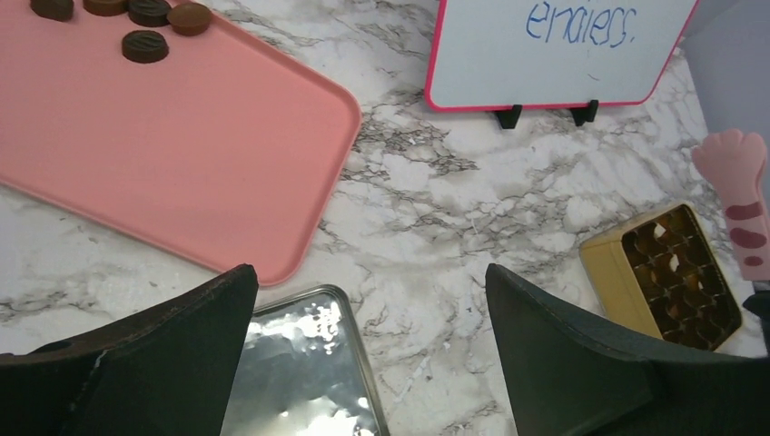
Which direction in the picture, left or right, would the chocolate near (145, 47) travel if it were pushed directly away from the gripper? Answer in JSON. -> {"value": "left"}
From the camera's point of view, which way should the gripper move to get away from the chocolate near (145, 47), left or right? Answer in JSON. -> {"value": "right"}
